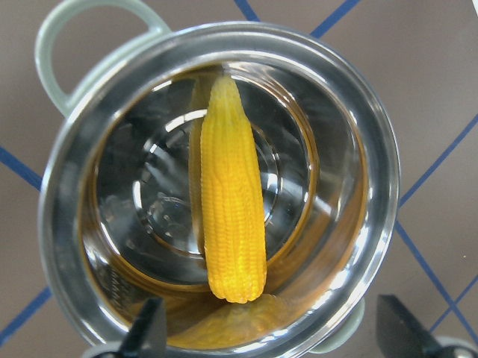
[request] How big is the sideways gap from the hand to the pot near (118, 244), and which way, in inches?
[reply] Left by 4.3 in
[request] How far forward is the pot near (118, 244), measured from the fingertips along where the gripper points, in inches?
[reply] 4.3 in
